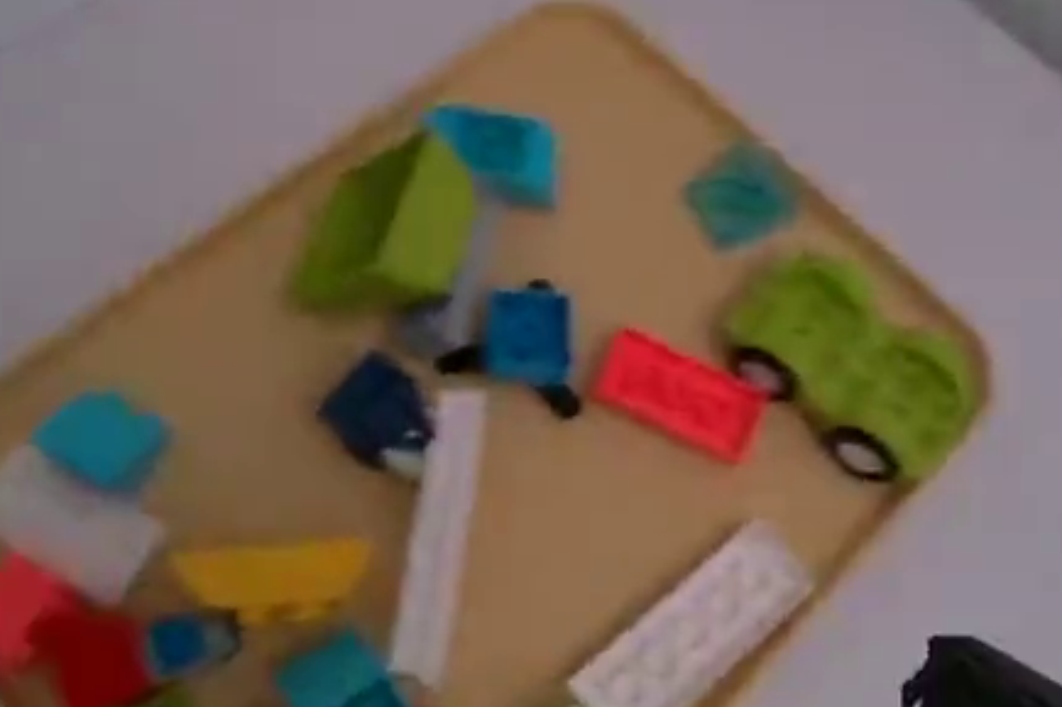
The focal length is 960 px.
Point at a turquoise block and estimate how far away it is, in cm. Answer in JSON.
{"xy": [495, 150], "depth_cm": 40.0}
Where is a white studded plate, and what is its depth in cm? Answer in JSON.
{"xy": [698, 637], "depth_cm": 34.0}
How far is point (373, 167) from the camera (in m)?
0.375
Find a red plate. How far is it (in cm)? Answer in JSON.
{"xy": [679, 397], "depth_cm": 37.9}
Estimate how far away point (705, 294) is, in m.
0.407
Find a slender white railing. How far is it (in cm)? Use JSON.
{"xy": [439, 534], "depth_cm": 31.5}
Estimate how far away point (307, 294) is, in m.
0.363
